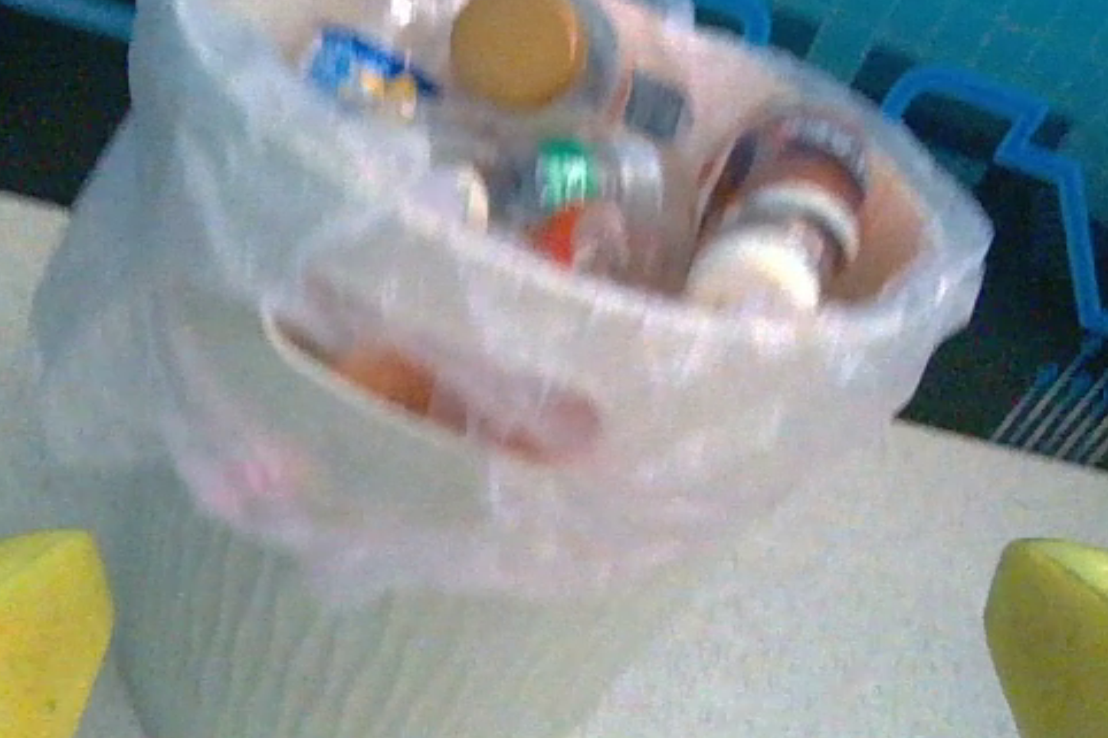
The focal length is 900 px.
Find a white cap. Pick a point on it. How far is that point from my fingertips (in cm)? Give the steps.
Where the fingertips would meet: pixel (545, 580), depth ≈ 9.3 cm
White cap: pixel (750, 265), depth ≈ 21.6 cm
Forward = object depth − fingertip depth = 21.6 − 9.3 = 12.3 cm
Right of the fingertips ≈ 5.1 cm
Down from the fingertips ≈ -3.1 cm
Straight-line distance = √(forward² + right² + down²) = √(12.3² + 5.1² + (-3.1)²) = 13.7 cm
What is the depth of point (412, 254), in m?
0.18
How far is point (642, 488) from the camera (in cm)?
21.4
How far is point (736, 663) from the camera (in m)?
0.50
